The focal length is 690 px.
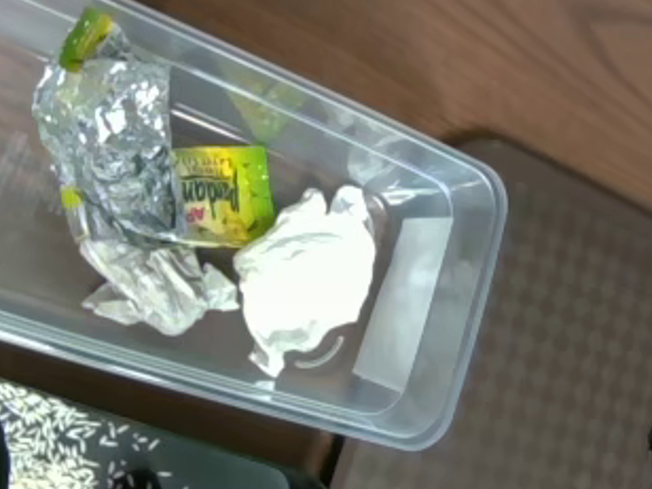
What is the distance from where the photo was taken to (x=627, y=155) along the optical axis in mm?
479

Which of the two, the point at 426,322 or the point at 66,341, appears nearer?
the point at 66,341

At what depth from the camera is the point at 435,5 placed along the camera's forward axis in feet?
1.393

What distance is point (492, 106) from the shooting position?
0.439 metres

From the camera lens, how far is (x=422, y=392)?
12.65 inches

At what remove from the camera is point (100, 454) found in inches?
13.57

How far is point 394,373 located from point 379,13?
0.214 meters

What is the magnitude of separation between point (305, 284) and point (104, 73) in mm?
145

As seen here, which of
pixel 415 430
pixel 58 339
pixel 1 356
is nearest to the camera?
pixel 58 339

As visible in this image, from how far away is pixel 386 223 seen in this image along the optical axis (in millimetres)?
401

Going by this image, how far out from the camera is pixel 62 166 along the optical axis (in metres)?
0.276

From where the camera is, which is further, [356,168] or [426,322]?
[356,168]

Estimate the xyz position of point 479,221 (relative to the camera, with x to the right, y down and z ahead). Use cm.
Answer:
(7.3, -1.1, 32.7)

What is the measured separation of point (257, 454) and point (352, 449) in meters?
0.055

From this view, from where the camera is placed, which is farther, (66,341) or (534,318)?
(534,318)

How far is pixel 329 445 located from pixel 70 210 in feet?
0.643

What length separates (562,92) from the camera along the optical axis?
18.09 inches

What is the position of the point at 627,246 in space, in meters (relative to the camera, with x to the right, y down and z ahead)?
(0.208, 0.001, 0.474)

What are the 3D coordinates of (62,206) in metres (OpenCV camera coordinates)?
(-0.131, -0.019, 0.340)

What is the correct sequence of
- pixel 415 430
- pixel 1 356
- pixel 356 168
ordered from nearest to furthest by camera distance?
pixel 415 430 → pixel 1 356 → pixel 356 168

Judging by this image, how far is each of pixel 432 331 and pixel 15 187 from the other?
0.701 ft

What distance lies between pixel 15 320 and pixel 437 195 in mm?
203

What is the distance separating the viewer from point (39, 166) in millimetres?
336
